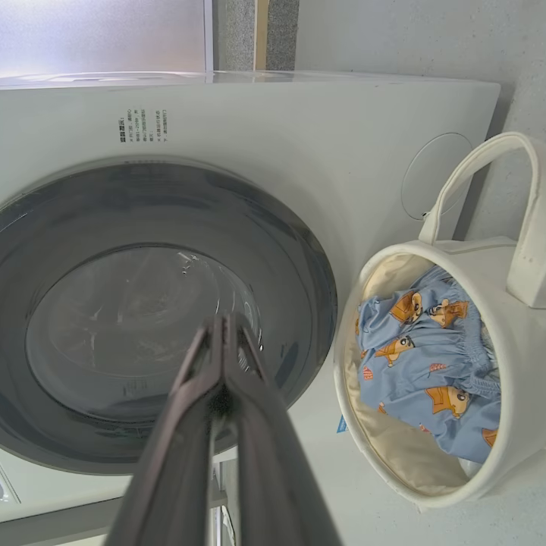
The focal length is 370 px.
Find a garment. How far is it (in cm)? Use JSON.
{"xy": [428, 370], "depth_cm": 40.7}
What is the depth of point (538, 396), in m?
0.29
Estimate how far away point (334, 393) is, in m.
0.63
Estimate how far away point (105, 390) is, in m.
0.55
